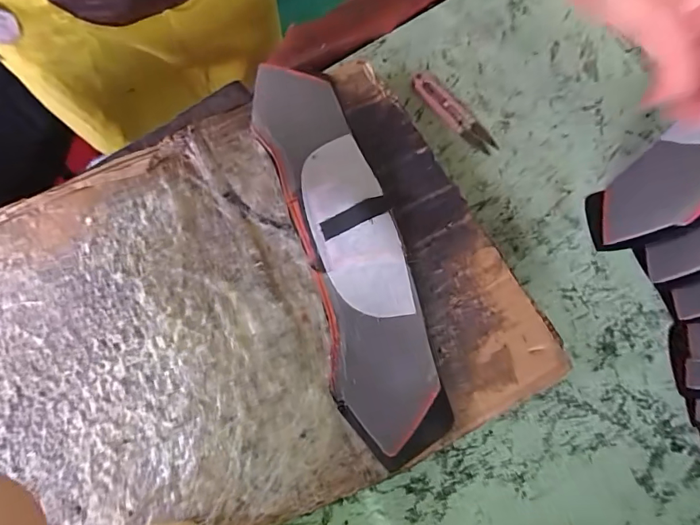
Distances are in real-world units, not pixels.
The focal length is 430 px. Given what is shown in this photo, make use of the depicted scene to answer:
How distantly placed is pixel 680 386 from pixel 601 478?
93 mm

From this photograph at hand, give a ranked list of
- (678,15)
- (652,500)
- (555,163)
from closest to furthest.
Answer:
1. (678,15)
2. (652,500)
3. (555,163)

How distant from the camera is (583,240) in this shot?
1.199 feet

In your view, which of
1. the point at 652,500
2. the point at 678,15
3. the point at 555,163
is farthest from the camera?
the point at 555,163

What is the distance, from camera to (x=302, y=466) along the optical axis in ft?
0.940

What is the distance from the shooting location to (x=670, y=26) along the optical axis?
0.239 m

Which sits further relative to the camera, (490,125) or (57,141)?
(57,141)

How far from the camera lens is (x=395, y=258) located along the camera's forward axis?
12.12 inches

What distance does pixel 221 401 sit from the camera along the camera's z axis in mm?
299

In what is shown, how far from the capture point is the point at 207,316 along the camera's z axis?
31.5cm

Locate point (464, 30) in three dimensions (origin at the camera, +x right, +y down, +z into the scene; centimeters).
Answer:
(11.5, -23.3, 42.9)

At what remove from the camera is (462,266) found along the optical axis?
32.5cm

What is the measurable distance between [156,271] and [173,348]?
0.199 ft

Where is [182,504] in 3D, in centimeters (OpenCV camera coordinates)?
(-11.0, 16.0, 28.2)

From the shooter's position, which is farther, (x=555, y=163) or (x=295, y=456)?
(x=555, y=163)

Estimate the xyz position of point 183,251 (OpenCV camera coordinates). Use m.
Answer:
(-0.129, -0.008, 0.329)

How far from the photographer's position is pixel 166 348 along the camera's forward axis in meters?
0.308

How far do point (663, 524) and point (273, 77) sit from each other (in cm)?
45.8

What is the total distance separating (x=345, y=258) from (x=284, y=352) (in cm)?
8.0

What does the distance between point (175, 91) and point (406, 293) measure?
1.418ft

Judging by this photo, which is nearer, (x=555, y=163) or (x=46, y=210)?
(x=46, y=210)

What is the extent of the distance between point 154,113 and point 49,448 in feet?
1.415

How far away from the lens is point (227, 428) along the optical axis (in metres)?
0.294
